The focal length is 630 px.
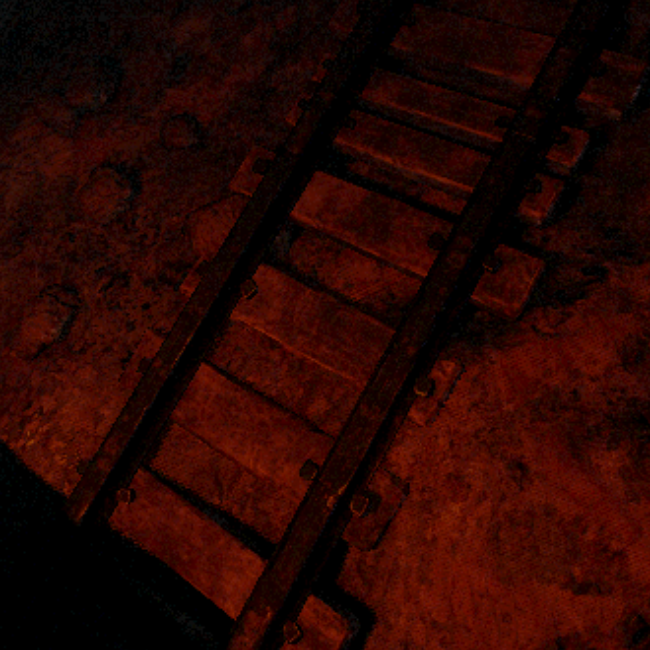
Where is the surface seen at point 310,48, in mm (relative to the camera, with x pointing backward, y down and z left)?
(-2747, -1243, 67)

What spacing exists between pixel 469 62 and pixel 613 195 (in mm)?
690

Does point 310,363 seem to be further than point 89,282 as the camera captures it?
No

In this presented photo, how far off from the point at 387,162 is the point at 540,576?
140 cm

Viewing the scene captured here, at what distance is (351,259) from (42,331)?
1223 mm

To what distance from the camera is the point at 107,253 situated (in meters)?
2.63

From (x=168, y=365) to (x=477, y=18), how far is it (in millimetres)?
1676

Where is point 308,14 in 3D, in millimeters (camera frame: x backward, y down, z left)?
(-2798, -1423, 77)

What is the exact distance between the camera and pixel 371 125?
2274mm

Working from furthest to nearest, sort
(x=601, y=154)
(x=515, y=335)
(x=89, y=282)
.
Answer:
(x=89, y=282) > (x=601, y=154) > (x=515, y=335)

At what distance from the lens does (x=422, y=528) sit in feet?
6.29

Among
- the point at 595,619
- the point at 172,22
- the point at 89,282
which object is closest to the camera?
the point at 595,619

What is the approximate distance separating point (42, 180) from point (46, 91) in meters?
0.45

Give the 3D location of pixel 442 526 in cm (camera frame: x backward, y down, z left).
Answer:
(-188, 58, -34)

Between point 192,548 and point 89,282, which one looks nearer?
point 192,548

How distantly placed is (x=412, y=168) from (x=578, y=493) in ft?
3.80

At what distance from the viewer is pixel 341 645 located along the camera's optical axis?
1860mm

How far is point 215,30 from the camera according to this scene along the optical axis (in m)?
2.94

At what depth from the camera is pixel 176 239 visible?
2.56 meters

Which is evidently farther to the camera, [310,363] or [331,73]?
[331,73]

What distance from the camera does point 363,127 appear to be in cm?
228

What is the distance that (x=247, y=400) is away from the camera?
2135 millimetres

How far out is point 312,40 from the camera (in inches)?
108
